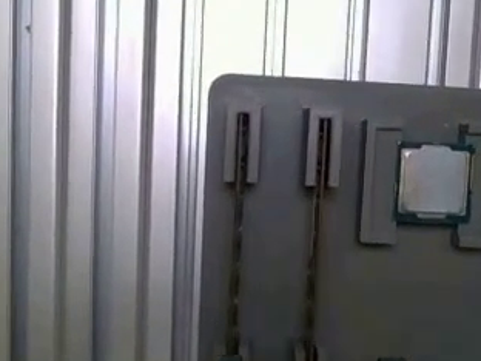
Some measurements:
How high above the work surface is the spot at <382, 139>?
0.016 m
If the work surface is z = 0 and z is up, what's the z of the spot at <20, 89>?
0.000 m
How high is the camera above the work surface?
0.293 m
